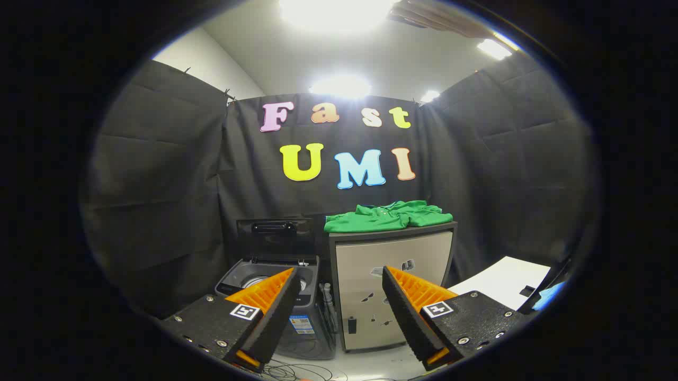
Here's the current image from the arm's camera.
Question: For this image, determine the depth of the pale cabinet @ (359, 281). A rough figure will do.
Answer: 19 inches

Question: Out of the point at (212, 155) and the point at (338, 244), which is closer in?
Answer: the point at (338, 244)

Question: What's the depth of the point at (394, 230) in this frame? A rough figure will do.
Answer: 18 inches

Question: Measure the straight-line distance from the point at (412, 155) to the pale cabinet @ (359, 281). A rough figure will do.
Answer: 47 inches

Question: Find which of the grey top-loading washing machine @ (308, 316) and the point at (346, 103) lies farther from the camera.
Answer: the point at (346, 103)

